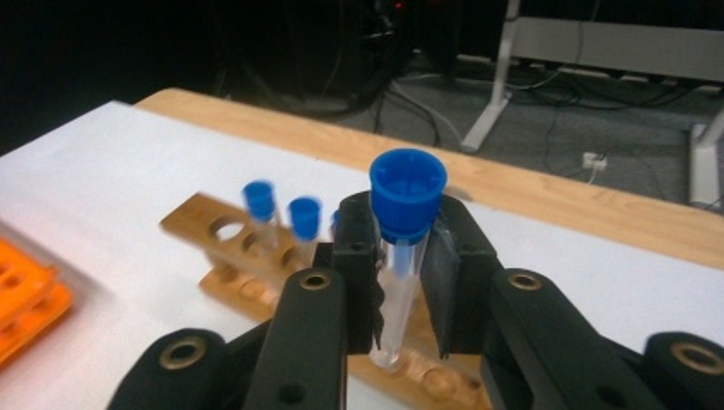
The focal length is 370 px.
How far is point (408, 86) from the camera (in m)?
1.918
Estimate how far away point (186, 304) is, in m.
0.296
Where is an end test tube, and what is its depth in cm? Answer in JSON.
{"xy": [256, 192], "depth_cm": 19.7}
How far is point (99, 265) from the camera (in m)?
0.334
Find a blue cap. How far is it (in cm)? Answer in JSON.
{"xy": [408, 175], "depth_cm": 7.6}
